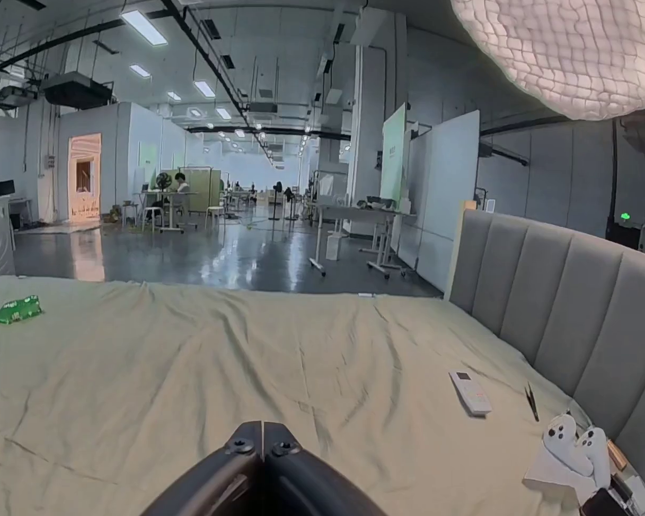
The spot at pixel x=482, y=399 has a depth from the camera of 0.50 metres.
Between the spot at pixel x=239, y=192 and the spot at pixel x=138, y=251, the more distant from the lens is the spot at pixel x=239, y=192.
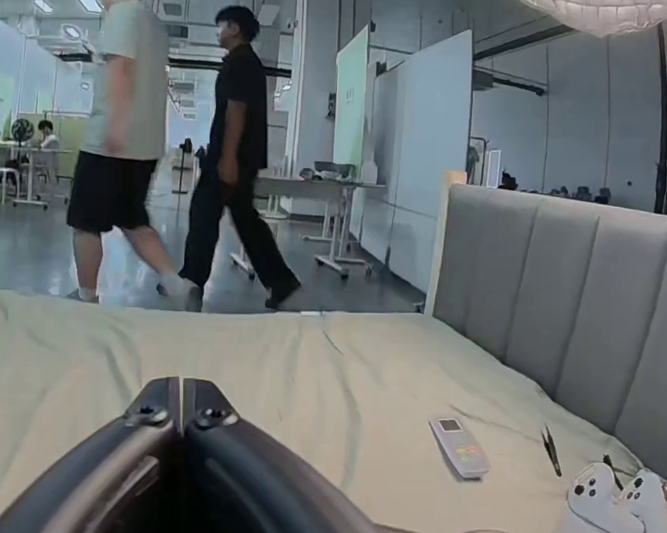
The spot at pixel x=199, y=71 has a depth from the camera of 6.50 metres.
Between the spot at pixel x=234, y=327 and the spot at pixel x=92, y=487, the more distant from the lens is the spot at pixel x=234, y=327.
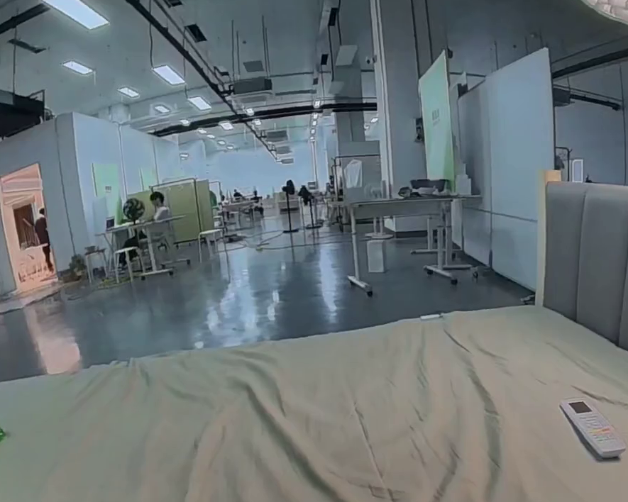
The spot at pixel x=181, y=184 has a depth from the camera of 6.60 metres.
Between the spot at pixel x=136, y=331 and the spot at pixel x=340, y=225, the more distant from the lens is the spot at pixel x=340, y=225.
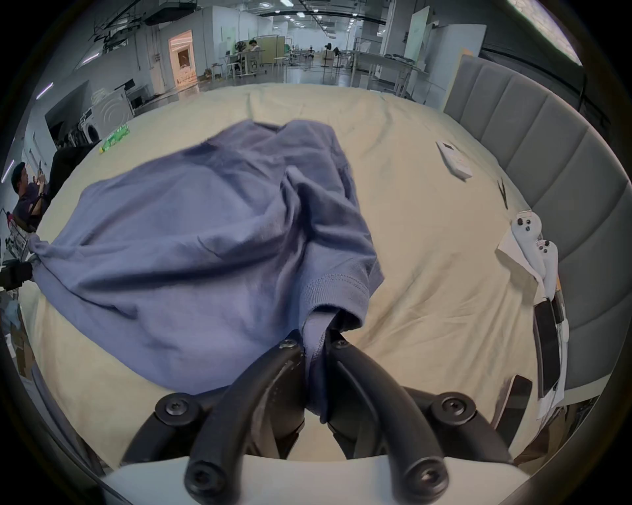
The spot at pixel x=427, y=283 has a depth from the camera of 0.18 metres.
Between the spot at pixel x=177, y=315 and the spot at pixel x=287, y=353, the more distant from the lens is the spot at pixel x=177, y=315.
